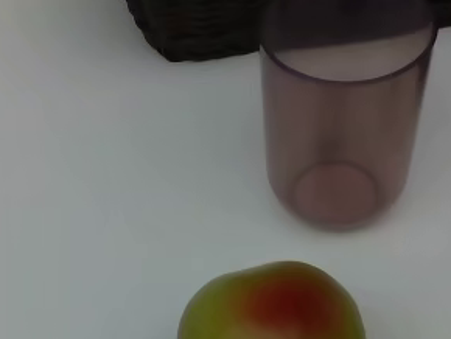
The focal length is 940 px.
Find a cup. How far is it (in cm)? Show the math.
Pixel: (349, 34)
Opposite edges: (263, 82), (416, 113)
Apparent span = √((416 − 263)² + (113 − 82)²) = 156 px
Actual span ≈ 6.4 cm
Distance = focal length × actual span / apparent span = 940 × 6.4 / 156 = 38.6 cm
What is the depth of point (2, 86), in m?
0.501
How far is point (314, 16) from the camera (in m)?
0.392
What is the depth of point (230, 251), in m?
0.433
